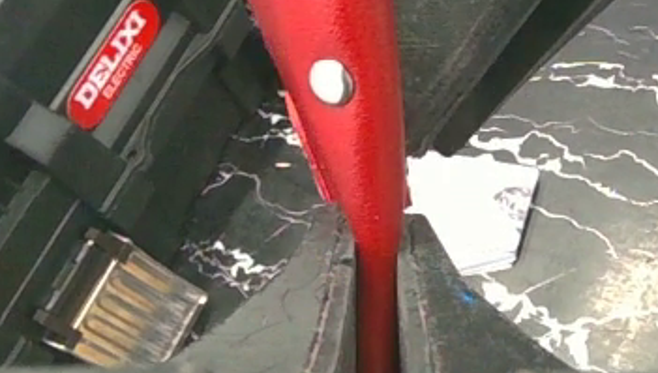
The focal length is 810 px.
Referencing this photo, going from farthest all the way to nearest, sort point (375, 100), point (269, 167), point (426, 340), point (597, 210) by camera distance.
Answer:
point (269, 167) > point (597, 210) > point (375, 100) > point (426, 340)

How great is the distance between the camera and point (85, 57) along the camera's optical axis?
42.8 cm

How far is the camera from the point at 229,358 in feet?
0.270

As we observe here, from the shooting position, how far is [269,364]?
8.0 centimetres

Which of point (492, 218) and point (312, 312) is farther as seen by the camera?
point (492, 218)

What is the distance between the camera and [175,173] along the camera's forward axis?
506 mm

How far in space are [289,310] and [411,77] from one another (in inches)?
2.55

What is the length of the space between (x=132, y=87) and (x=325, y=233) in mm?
343

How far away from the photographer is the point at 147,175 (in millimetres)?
455

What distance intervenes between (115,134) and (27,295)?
9.2 cm

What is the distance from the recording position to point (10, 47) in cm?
39.6

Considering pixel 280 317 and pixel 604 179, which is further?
pixel 604 179

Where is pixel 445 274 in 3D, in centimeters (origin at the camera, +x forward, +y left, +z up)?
(10.9, -1.6, -1.2)

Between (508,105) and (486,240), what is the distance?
0.318 ft

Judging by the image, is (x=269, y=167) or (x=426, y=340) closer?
(x=426, y=340)

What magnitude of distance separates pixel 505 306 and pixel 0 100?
11.00 inches

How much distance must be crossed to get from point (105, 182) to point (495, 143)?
0.230 meters

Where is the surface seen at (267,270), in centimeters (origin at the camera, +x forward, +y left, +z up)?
(51.1, 3.7, -5.1)

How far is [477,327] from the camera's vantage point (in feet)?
0.295

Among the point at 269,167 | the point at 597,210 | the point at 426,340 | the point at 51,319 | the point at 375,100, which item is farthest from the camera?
the point at 269,167

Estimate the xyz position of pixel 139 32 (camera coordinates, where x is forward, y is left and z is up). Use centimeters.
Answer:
(44.9, 10.3, 8.5)

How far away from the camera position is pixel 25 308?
0.415 metres

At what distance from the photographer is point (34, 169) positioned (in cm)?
41.5
